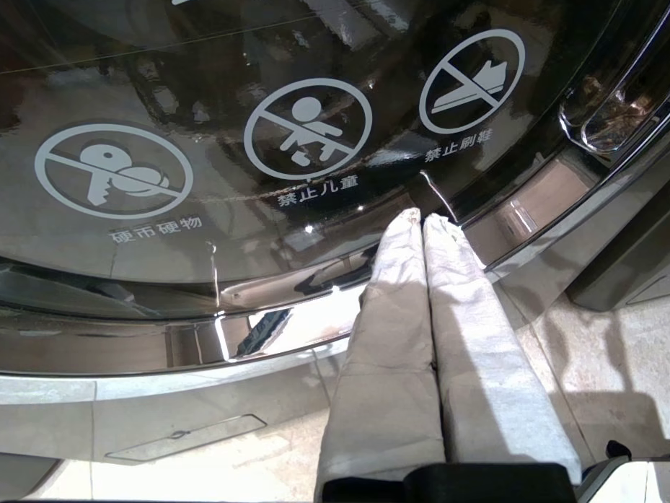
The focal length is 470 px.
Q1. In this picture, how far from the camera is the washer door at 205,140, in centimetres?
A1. 18.4 centimetres

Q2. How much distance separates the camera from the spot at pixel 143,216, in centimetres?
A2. 21.2 centimetres

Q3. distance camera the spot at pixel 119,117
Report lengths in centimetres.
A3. 16.7 centimetres

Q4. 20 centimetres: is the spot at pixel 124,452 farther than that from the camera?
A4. Yes

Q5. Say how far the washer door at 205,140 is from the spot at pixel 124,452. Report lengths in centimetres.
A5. 50.6 centimetres

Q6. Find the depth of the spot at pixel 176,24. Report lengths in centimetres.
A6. 14.6 centimetres

